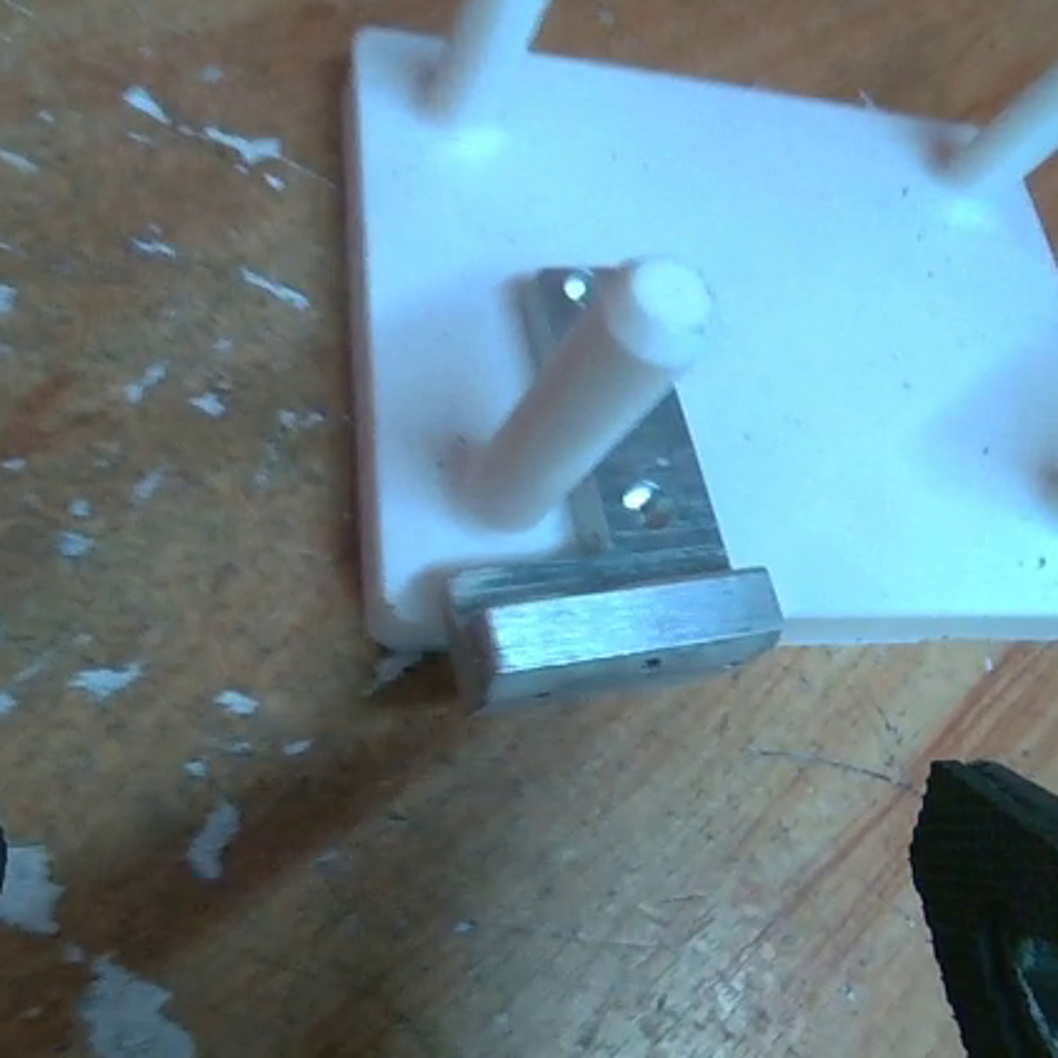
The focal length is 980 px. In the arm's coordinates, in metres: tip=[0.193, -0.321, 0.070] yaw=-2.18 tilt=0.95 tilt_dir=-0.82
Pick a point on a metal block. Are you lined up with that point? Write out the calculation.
Metal block: at (614, 624)
Where the gripper would land if it went straight down: (352, 862)
Error right in the image ~ 0.027 m
Error up in the image ~ 0.028 m
Image right, in the arm's axes = (cos(yaw), sin(yaw)) = (cos(-2.18), sin(-2.18)) = (-0.572, -0.820)
Image up, in the arm's axes = (-sin(yaw), cos(yaw)) = (0.820, -0.572)
Move = error right * image right + error up * image up = 0.027 * (-0.572, -0.820) + 0.028 * (0.820, -0.572) = (0.008, -0.038) m
New position = tip + move = (0.193, -0.321) + (0.008, -0.038) = (0.201, -0.359) m
Distance to move = sqrt(0.008**2 + (-0.038)**2) = 0.039 m
Lined up (within 0.02 m)? 0.039 >= 0.02, so no
